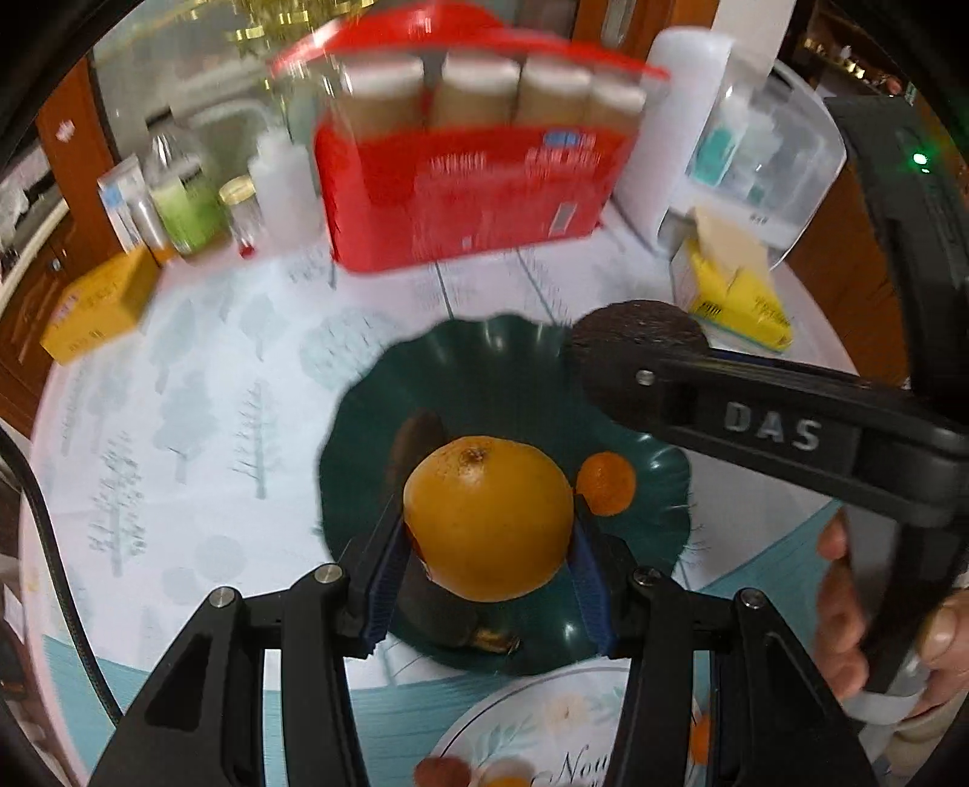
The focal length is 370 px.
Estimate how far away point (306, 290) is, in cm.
30.4
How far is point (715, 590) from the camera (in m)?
0.214
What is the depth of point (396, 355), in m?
0.248
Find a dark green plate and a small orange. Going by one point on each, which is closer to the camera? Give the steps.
Dark green plate: pixel (499, 378), depth ≈ 26.5 cm
Small orange: pixel (607, 476), depth ≈ 21.0 cm
Compare the depths: 21.0 < 26.5
Closer to the camera: small orange
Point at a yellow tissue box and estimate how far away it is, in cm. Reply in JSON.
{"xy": [738, 301], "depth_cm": 28.6}
